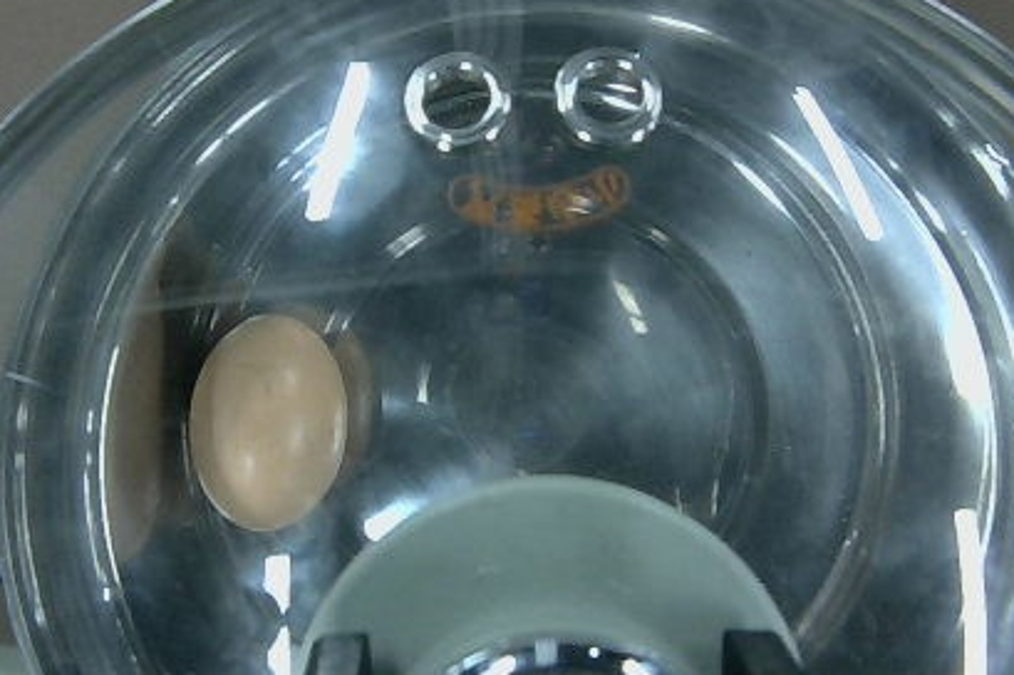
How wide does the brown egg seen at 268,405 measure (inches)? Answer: 1.5 inches
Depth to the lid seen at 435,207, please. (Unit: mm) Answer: 273 millimeters
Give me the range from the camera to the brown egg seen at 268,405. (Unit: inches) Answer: 11.0 inches
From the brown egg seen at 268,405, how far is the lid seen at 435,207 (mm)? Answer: 63 millimeters
